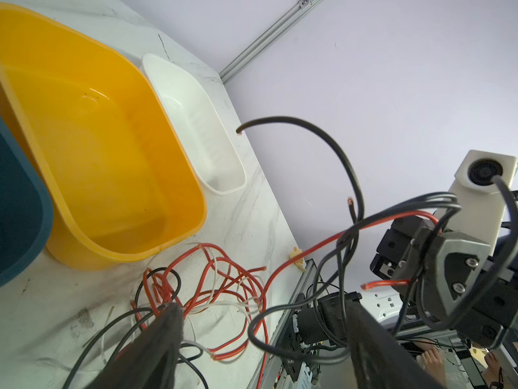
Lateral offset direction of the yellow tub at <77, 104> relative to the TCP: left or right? left
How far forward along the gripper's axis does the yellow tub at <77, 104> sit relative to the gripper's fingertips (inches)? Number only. 9.1
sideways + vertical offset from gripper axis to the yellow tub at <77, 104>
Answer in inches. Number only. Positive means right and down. (-9.2, -2.2)
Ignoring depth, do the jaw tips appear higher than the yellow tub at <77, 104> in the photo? no
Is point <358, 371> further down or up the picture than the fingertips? down
